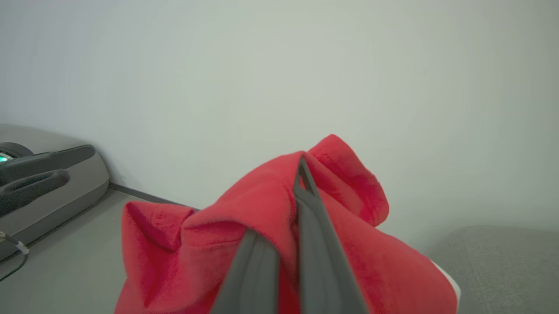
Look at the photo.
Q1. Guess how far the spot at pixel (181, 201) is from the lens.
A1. 37.7 in

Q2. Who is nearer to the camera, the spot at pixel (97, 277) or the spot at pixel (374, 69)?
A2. the spot at pixel (374, 69)

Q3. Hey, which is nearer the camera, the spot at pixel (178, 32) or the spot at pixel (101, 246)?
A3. the spot at pixel (178, 32)

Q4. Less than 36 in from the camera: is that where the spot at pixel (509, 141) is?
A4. yes

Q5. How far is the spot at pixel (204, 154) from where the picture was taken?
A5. 29.7 in

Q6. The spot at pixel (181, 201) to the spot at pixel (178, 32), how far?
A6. 26.9 in

